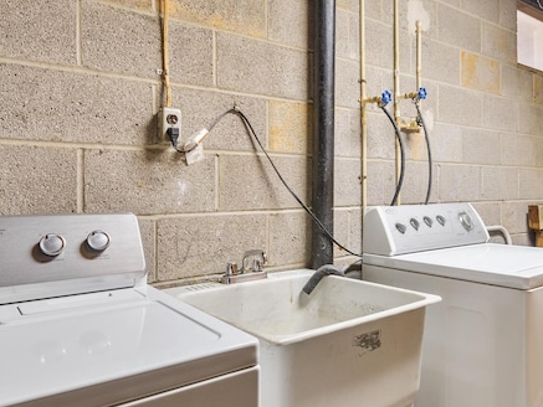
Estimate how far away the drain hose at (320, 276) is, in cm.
152.9
